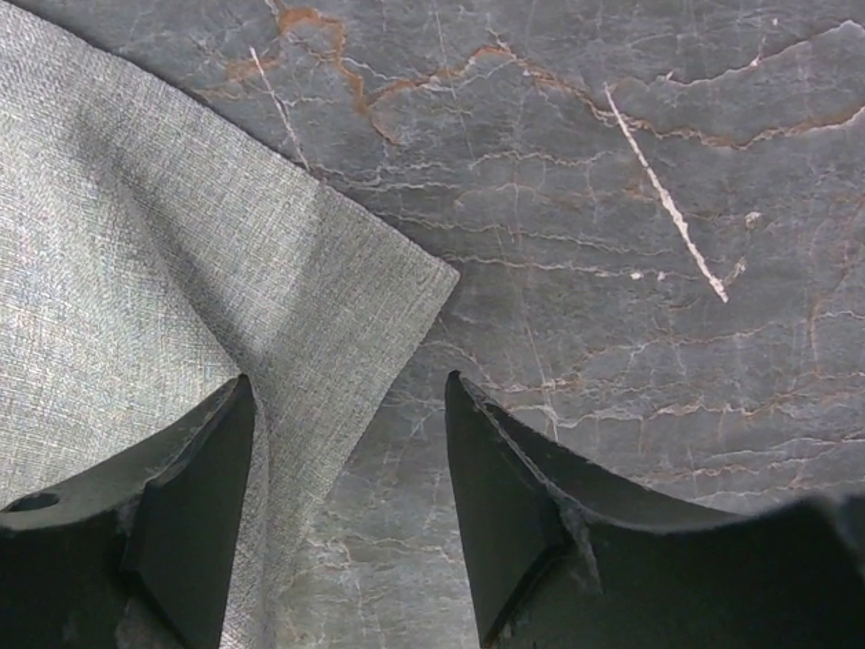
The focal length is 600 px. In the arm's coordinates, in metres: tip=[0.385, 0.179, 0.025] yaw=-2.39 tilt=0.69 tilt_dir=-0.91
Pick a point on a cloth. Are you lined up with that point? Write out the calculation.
Cloth: at (59, 255)
Going straight down, the gripper lands at: (345, 373)
Gap right in the picture ≈ -0.073 m
Gap up in the picture ≈ 0.033 m
Picture right, in the arm's axes = (cos(yaw), sin(yaw)) = (cos(-2.39), sin(-2.39)) = (-0.731, -0.683)
Picture up, in the arm's axes = (-sin(yaw), cos(yaw)) = (0.683, -0.731)
Move = gap right × picture right + gap up × picture up = -0.073 × (-0.731, -0.683) + 0.033 × (0.683, -0.731) = (0.076, 0.026) m
New position = tip + move = (0.385, 0.179) + (0.076, 0.026) = (0.461, 0.205) m
Length of the move = √(0.076² + 0.026²) = 0.080 m
Lined up (within 0.02 m)? 0.080 ≥ 0.02, so no
